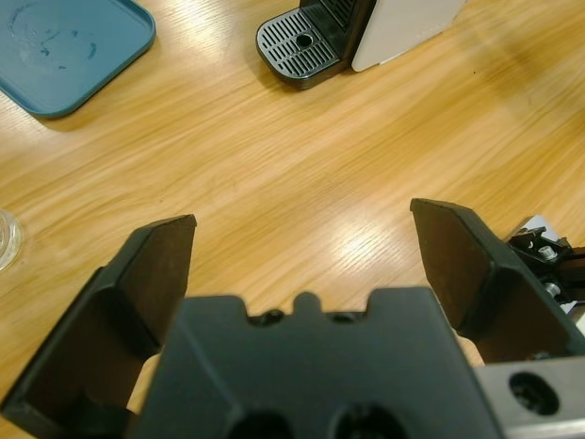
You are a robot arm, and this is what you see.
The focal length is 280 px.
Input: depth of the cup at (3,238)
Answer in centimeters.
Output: around 25.9 cm
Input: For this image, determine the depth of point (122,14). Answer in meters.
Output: around 0.334 m
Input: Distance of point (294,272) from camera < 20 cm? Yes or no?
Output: no
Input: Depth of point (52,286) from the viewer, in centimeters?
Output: around 25.6 cm
